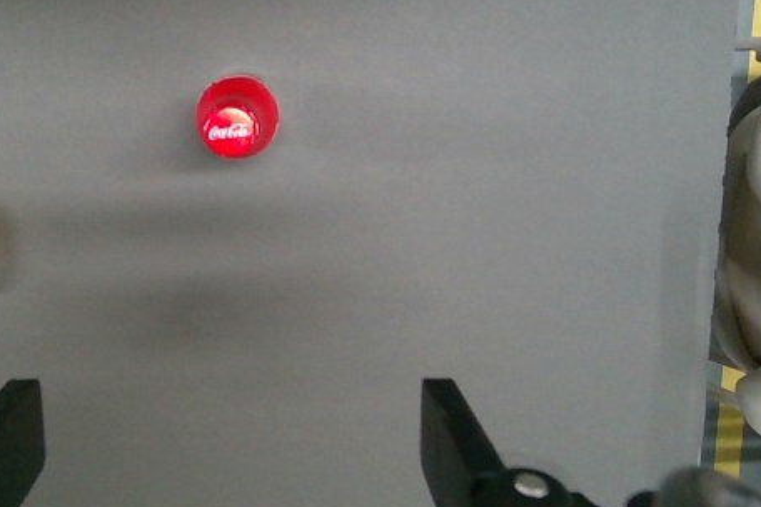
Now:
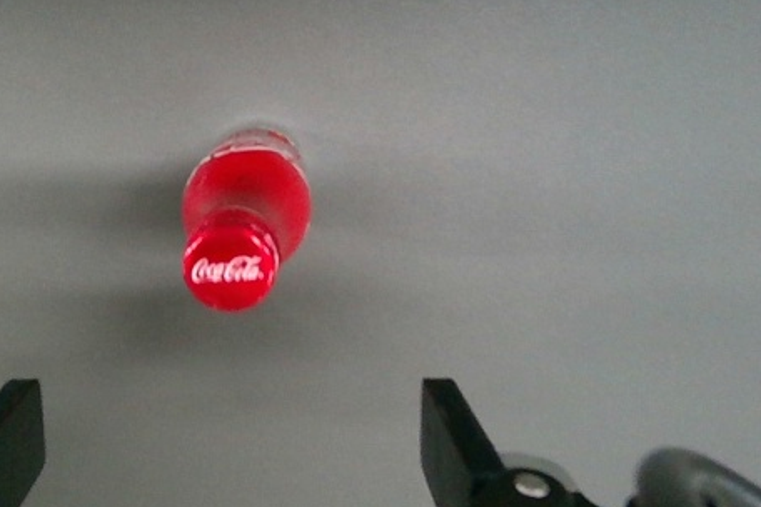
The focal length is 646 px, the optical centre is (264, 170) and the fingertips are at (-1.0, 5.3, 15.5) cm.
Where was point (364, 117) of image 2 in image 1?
[317, 64]
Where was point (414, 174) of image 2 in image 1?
[355, 103]
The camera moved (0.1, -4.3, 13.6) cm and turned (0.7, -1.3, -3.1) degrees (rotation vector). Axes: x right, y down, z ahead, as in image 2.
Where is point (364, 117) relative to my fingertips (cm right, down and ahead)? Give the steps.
Match in image 1: (317, 64)
Lens distortion: small
With the camera's turn undone = (317, 64) rotated by (-0.7, 1.3, 3.1) degrees = (337, 75)
Shift in y = 75 - 117 = -42 px
Pixels from centre = 75 - 170 = -95 px
Depth = (focal length · move down - pixels from centre · move ahead) / shift = (646 · (-4.3) - (-95) · 13.6) / (-42) = (-2777.8 - (-1292)) / (-42) = -1485.8 / (-42) = 35.4 cm
Right of the camera = (x - centre x) · depth / focal length = (364 - 264) · 35.4 / 646 = 5.5 cm
Down from the camera = (y - centre y) · depth / focal length = (117 - 170) · 35.4 / 646 = -2.9 cm
From the fingertips = (right, down, depth) - fingertips = (5.5, -2.9, 35.4) - (-1.0, 5.3, 15.5) = (6.5, -8.2, 19.9) cm
Between the fingers? no
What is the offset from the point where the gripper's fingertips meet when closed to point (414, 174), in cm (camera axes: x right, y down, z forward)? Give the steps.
Match in image 1: (355, 103)
Lens distortion: small
With the camera's turn undone = (355, 103) rotated by (-0.7, 1.3, 3.1) degrees = (373, 116)
Shift in y = 116 - 174 = -58 px
Pixels from centre = 116 - 170 = -54 px
Depth = (focal length · move down - pixels from centre · move ahead) / shift = (646 · (-4.3) - (-54) · 13.6) / (-58) = (-2777.8 - (-734.4)) / (-58) = -2043.4 / (-58) = 35.2 cm
Right of the camera = (x - centre x) · depth / focal length = (414 - 264) · 35.2 / 646 = 8.2 cm
Down from the camera = (y - centre y) · depth / focal length = (174 - 170) · 35.2 / 646 = 0.2 cm
From the fingertips = (right, down, depth) - fingertips = (8.2, 0.2, 35.2) - (-1.0, 5.3, 15.5) = (9.2, -5.1, 19.7) cm
Between the fingers? no
